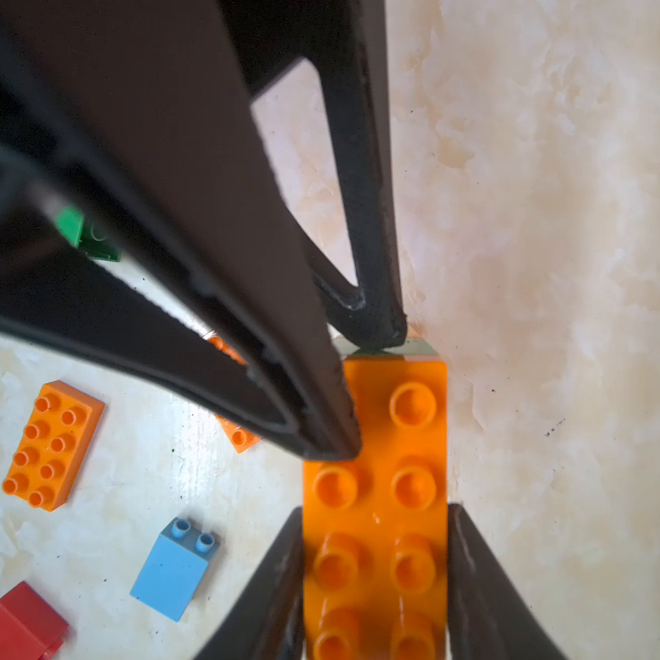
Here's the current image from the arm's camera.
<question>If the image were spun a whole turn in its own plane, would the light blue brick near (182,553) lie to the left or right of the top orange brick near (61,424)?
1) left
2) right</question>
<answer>2</answer>
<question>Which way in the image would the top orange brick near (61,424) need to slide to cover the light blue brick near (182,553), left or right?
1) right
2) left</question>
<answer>1</answer>
